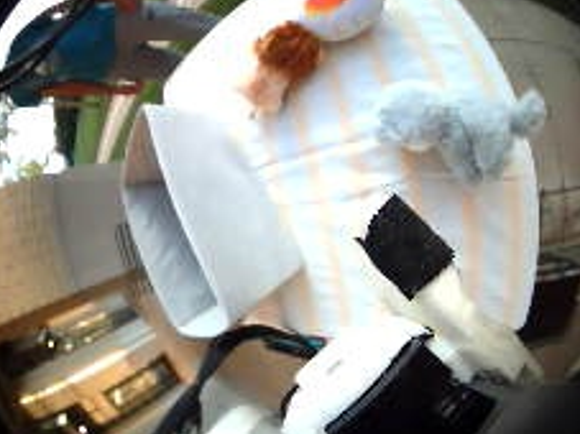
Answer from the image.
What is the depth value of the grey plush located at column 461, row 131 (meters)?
~0.121 m
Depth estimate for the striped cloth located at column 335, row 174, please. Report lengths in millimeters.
~257 mm
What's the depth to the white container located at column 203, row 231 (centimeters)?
~20.4 cm
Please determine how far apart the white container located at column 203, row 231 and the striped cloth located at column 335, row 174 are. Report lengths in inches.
~7.2 in
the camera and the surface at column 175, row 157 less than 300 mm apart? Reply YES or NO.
YES
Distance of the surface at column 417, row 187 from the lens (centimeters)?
~20.3 cm
